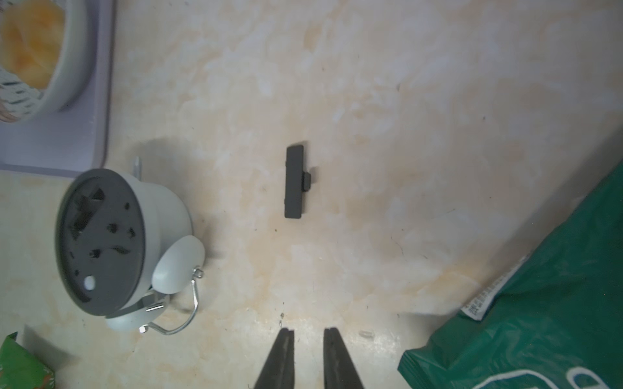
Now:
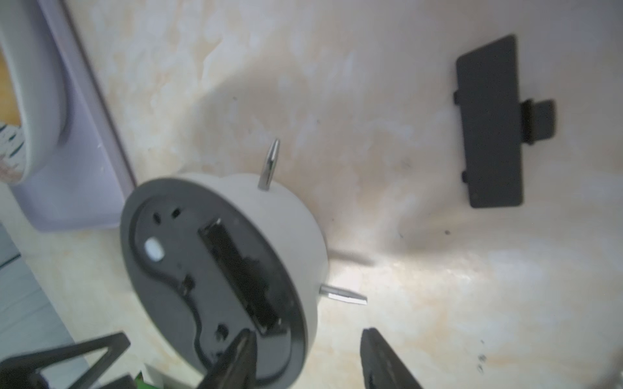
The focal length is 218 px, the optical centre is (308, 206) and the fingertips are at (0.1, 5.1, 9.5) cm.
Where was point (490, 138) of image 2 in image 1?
[292, 184]
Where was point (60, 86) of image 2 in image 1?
[83, 77]
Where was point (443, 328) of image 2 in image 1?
[266, 292]
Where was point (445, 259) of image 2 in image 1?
[273, 246]
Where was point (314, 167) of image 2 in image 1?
[222, 178]
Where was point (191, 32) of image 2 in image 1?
[182, 87]
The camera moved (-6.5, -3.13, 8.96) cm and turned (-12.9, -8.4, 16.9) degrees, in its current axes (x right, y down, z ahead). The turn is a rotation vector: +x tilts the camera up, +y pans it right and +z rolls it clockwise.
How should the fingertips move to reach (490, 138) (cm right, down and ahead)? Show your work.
In image 1: (292, 184)
Lens distortion: small
Corrected for the turn = (292, 184) rotated by (12.9, 8.4, -16.9) degrees = (310, 134)
Parallax in x = 310 − 490 = -180 px
Pixels from centre = 310 − 308 = 2 px
Depth = (focal length × move right − pixels from centre × move ahead) ÷ parallax = (218 × (-6.5) − 2 × 8.96) ÷ (-180) = (-1417 − 17.92) ÷ (-180) = -1434.92 ÷ (-180) = 8.0 cm
Right of the camera = (x − centre x) × depth ÷ focal length = (490 − 308) × 8.0 ÷ 218 = 6.7 cm
Down from the camera = (y − centre y) × depth ÷ focal length = (138 − 206) × 8.0 ÷ 218 = -2.5 cm
Offset = (right, down, depth) − fingertips = (6.7, -2.5, 8.0) − (0.1, 5.1, 9.5) = (6.6, -7.6, -1.5) cm
Between the fingers? no
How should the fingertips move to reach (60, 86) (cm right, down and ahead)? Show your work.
In image 1: (83, 77)
Lens distortion: small, but non-square pixels can throw off triangulation
Depth by eye ≈ 17.5 cm
Right of the camera ≈ -19.9 cm
Down from the camera ≈ -9.0 cm
Offset = (right, down, depth) − fingertips = (-19.9, -9.0, 17.5) − (0.1, 5.1, 9.5) = (-20.0, -14.1, 8.0) cm
Between the fingers? no
